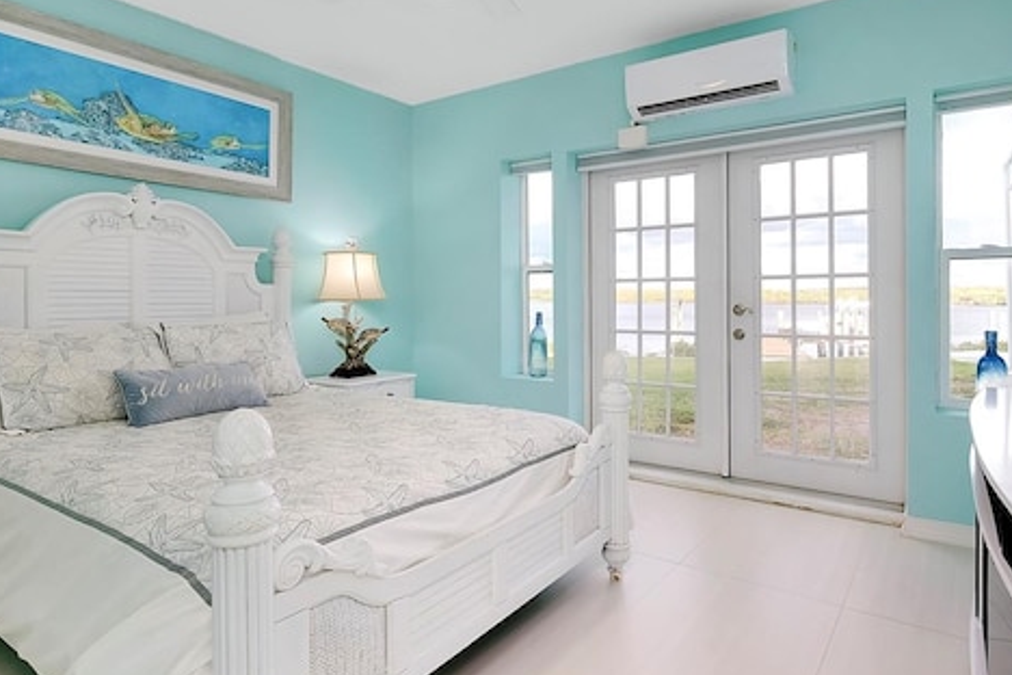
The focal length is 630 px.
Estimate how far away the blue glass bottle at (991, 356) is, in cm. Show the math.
Edges: (993, 329), (989, 379)
Physical size ≈ 20.4 cm
Size in the image = √((993 - 989)² + (379 - 329)²) = 50 px
Depth = focal length × physical size / size in the image = 630 × 20.4 / 50 = 257.0 cm
